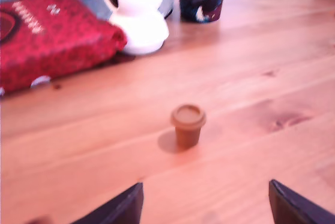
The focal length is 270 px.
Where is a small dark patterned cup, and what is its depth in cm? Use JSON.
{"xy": [201, 0], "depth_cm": 42.5}
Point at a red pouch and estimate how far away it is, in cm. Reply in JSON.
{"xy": [51, 36], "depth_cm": 29.6}
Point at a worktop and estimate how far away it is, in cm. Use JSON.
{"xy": [282, 73], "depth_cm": 34.5}
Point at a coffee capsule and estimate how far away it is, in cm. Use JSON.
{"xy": [187, 124], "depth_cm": 22.2}
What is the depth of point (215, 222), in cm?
19.2
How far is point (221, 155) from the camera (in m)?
0.238
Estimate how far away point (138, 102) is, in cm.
29.1
